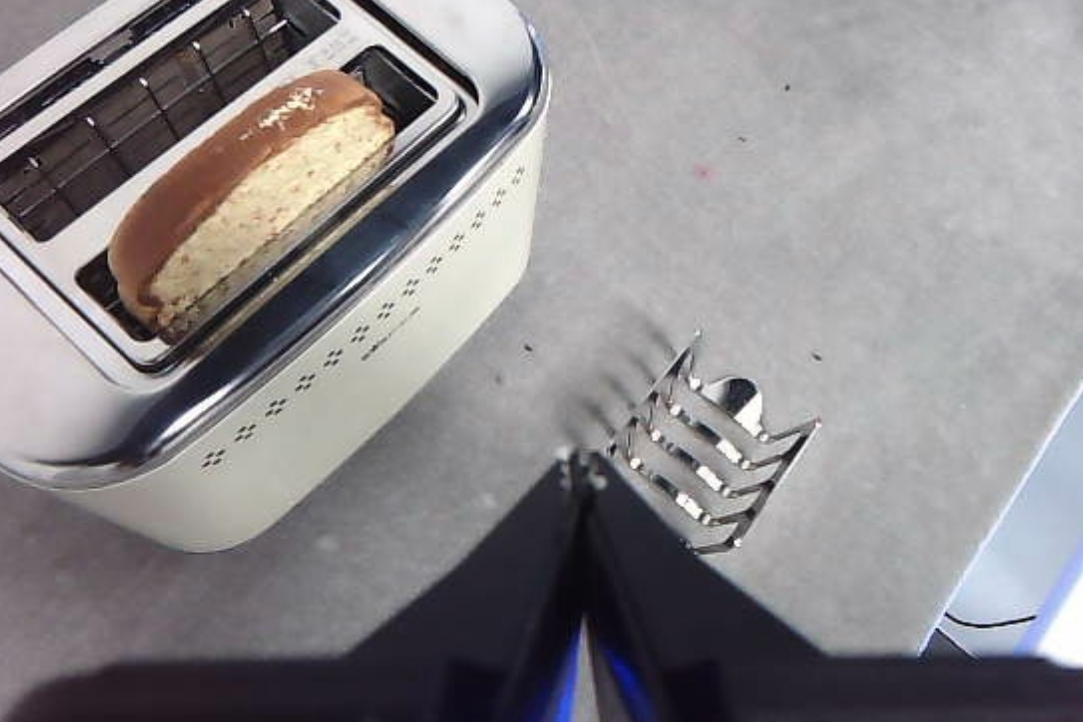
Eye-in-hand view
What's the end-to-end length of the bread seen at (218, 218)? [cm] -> 10.2 cm.
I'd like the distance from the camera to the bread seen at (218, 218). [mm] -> 276 mm.
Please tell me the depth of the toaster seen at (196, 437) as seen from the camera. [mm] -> 301 mm.
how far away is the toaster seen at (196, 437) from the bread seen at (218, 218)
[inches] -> 3.0 in.
